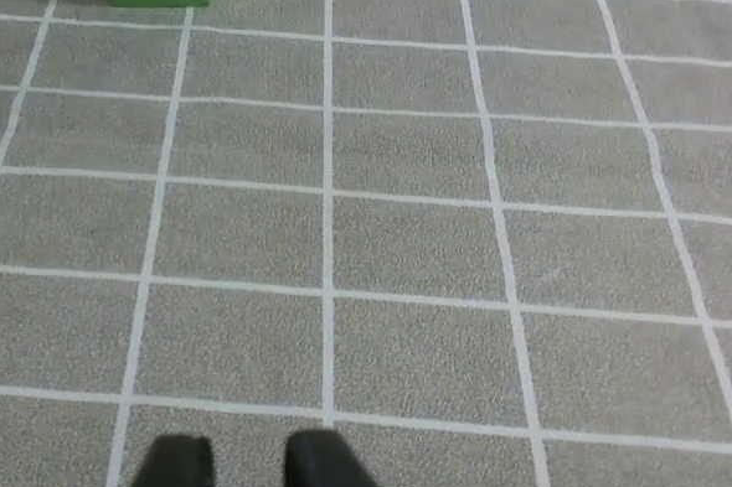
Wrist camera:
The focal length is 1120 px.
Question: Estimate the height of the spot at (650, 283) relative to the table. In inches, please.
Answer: 0.0 in

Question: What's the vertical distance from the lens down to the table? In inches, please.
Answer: 8.4 in

